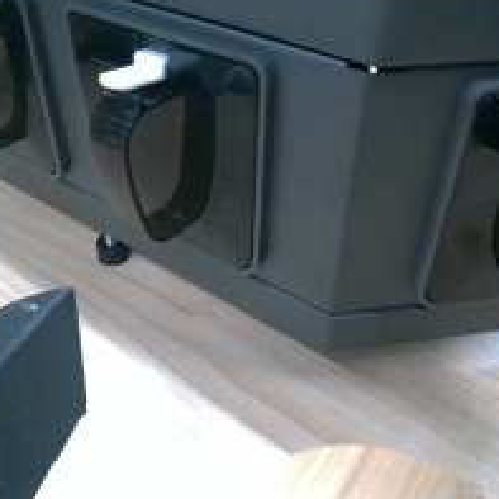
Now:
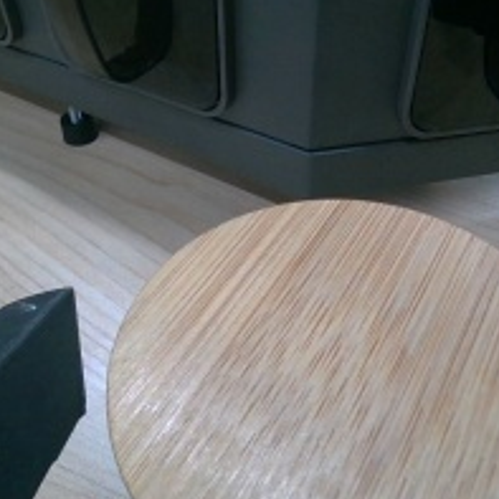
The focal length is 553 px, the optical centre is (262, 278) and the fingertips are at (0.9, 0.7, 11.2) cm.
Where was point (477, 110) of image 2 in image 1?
[485, 288]
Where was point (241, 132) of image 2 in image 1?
[270, 290]
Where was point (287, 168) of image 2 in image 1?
[310, 325]
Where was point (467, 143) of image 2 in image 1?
[475, 308]
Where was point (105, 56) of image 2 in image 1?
[145, 212]
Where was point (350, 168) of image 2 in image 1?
[367, 329]
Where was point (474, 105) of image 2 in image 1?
[483, 283]
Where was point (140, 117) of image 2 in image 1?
[174, 258]
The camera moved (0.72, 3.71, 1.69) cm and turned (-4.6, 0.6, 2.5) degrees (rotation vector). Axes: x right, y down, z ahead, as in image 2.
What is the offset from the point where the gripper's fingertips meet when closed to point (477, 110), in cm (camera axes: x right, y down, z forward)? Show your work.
In image 1: (485, 288)
Lens distortion: small
Corrected for the turn = (485, 288) rotated by (4.6, -0.6, -2.5) degrees = (478, 234)
Disparity in y = 234 - 110 = 124 px
Pixels from centre = 234 - 278 = -44 px
Depth = (focal length * move down - pixels from centre * move ahead) / disparity = (553 * 3.71 - (-44) * 1.69) / 124 = (2051.63 - (-74.36)) / 124 = 2125.99 / 124 = 17.1 cm
Right of the camera = (x - centre x) * depth / focal length = (477 - 262) * 17.1 / 553 = 6.6 cm
Down from the camera = (y - centre y) * depth / focal length = (110 - 278) * 17.1 / 553 = -5.2 cm
Offset = (right, down, depth) - fingertips = (6.6, -5.2, 17.1) - (0.9, 0.7, 11.2) = (5.7, -5.9, 5.9) cm
Is that point where the fingertips would close? no
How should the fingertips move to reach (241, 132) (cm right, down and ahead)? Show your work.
In image 1: (270, 290)
Lens distortion: small
Corrected for the turn = (270, 290) rotated by (4.6, -0.6, -2.5) degrees = (264, 245)
Disparity in y = 245 - 132 = 113 px
Pixels from centre = 245 - 278 = -33 px
Depth = (focal length * move down - pixels from centre * move ahead) / disparity = (553 * 3.71 - (-33) * 1.69) / 113 = (2051.63 - (-55.77)) / 113 = 2107.4 / 113 = 18.6 cm
Right of the camera = (x - centre x) * depth / focal length = (241 - 262) * 18.6 / 553 = -0.7 cm
Down from the camera = (y - centre y) * depth / focal length = (132 - 278) * 18.6 / 553 = -4.9 cm
Offset = (right, down, depth) - fingertips = (-0.7, -4.9, 18.6) - (0.9, 0.7, 11.2) = (-1.6, -5.6, 7.4) cm
Is that point where the fingertips would close? no
